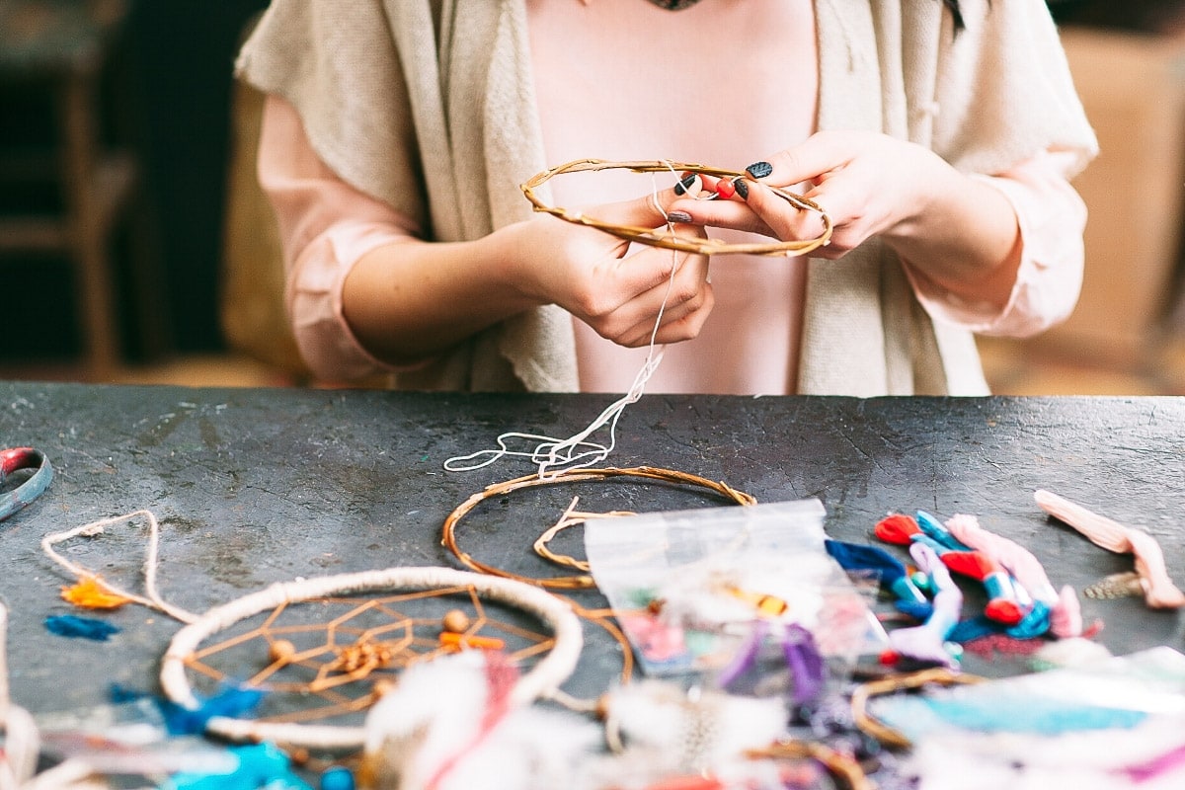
How far do you reckon the pale pink tassel at (x=1023, y=572) is from the yarn-wrapped hoop at (x=369, y=584)?
Answer:
Approximately 306 mm.
What's the depth to the orange yarn bundle at (x=93, y=594)?
Answer:
Approximately 839 mm.
Which is the closer of the two, the point at (x=859, y=24) or the yarn-wrapped hoop at (x=369, y=584)?
Answer:
The yarn-wrapped hoop at (x=369, y=584).
For this image, determine the depth of the wooden hoop in hands at (x=671, y=237).
Answer:
Approximately 927 mm.
Depth reading at the pale pink tassel at (x=1023, y=572)?
Answer:
Approximately 836 mm.
How far is the point at (x=1152, y=570) from me, looking through this camera?
Answer:
Approximately 834 mm.
What is the distance between the camera and the white string at (x=608, y=418)?
Answer:
Approximately 1018 mm.
